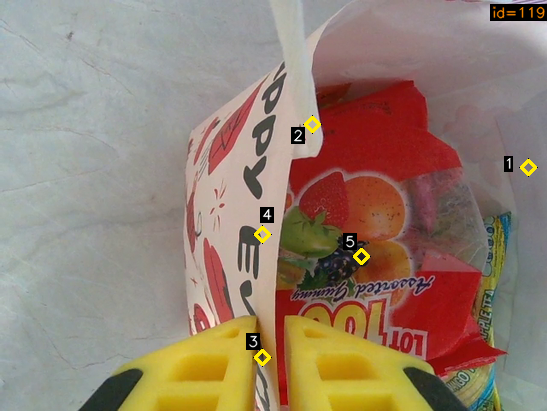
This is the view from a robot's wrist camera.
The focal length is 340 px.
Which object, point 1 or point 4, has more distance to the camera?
point 1
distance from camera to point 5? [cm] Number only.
16.8
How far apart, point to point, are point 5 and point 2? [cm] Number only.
10.8
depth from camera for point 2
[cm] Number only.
7.7
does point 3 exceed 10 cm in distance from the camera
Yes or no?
No
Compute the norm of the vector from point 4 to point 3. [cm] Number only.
3.2
